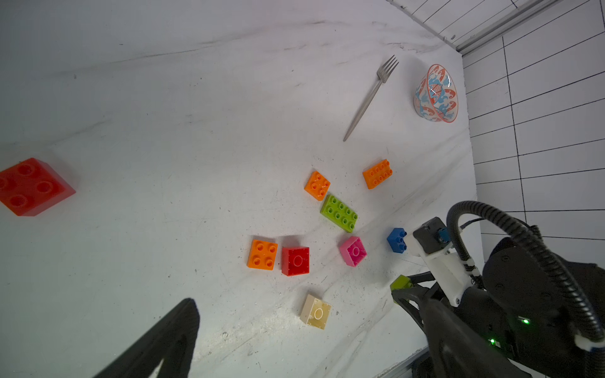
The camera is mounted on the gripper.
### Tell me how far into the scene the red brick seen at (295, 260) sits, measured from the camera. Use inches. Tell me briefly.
That's 11.1 inches.

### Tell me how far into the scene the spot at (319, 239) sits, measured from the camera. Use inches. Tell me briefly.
That's 12.7 inches.

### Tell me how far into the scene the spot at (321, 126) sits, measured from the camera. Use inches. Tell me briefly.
That's 13.7 inches.

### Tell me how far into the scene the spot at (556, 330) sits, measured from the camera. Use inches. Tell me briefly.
That's 5.9 inches.

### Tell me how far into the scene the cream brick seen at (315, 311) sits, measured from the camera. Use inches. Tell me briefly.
That's 11.2 inches.

